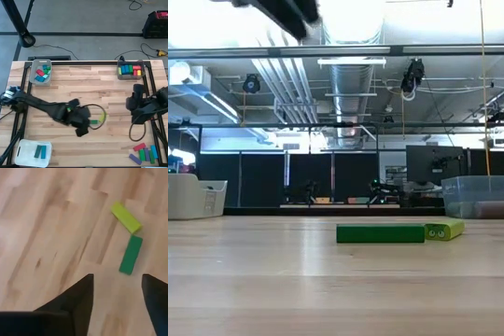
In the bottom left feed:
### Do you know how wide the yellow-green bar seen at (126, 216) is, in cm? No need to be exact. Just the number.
3

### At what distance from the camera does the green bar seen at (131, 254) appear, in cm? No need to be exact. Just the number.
29

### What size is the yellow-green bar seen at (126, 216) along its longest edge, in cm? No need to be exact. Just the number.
8

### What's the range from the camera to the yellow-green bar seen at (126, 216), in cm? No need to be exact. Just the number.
31

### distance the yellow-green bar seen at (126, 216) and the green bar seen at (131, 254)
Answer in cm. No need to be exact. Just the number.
8

